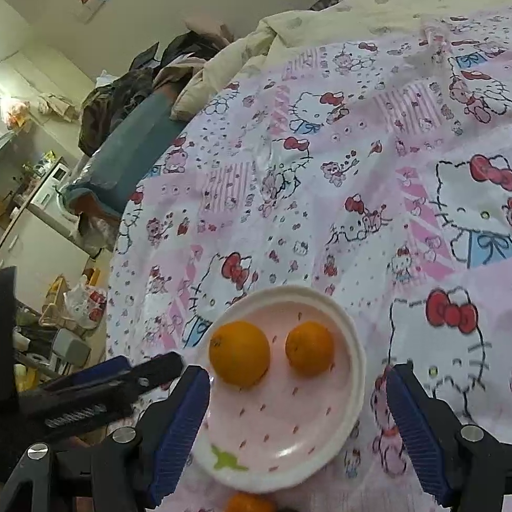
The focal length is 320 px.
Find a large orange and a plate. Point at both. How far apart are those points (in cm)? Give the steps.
Large orange: at (238, 347), depth: about 28.5 cm
Plate: at (265, 437), depth: about 27.6 cm
Gap in the image plane: about 8.8 cm
Depth gap = 28.5 - 27.6 = 0.9 cm
Straight-line distance = sqrt(gap in the image plane^2 + depth gap^2) = sqrt(8.8^2 + 0.9^2) = 8.8 cm
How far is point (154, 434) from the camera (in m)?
0.07
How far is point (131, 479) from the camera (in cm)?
6.1
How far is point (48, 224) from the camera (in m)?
2.04
